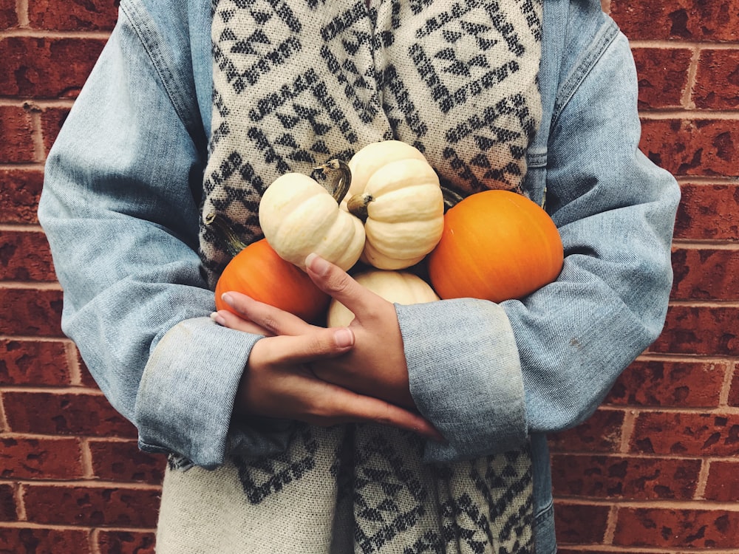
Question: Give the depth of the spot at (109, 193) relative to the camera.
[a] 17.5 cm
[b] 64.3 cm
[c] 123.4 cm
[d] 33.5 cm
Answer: [b] 64.3 cm

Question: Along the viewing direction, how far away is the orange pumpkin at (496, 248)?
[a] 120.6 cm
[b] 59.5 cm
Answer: [b] 59.5 cm

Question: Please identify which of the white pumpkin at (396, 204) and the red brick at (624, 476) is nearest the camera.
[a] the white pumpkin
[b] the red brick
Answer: [a] the white pumpkin

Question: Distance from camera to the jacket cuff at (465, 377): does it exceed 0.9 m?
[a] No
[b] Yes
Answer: [a] No

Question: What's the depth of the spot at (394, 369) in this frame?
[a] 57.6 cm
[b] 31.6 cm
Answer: [a] 57.6 cm

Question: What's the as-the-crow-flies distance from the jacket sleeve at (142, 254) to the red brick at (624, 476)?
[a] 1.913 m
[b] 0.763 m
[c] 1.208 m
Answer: [b] 0.763 m

